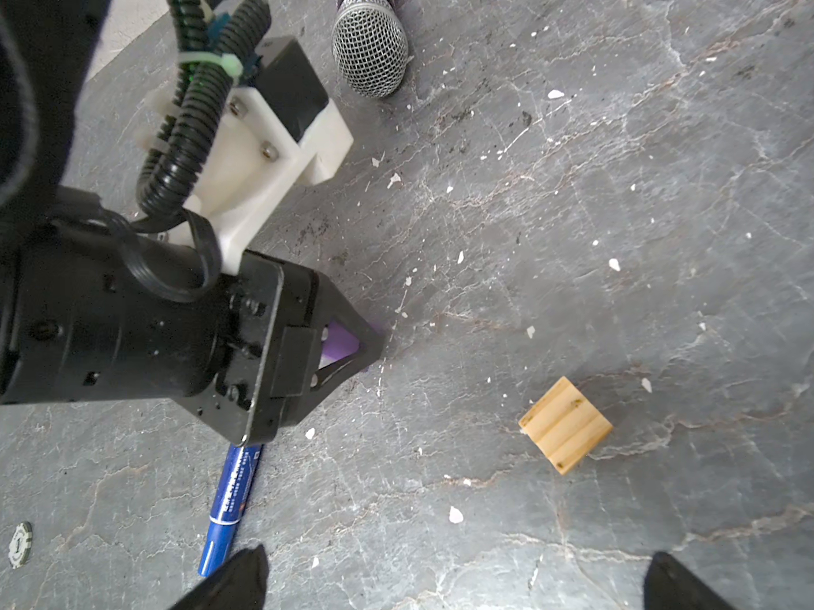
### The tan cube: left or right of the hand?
It's right for the tan cube.

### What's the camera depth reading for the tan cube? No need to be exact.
Somewhere near 17 cm.

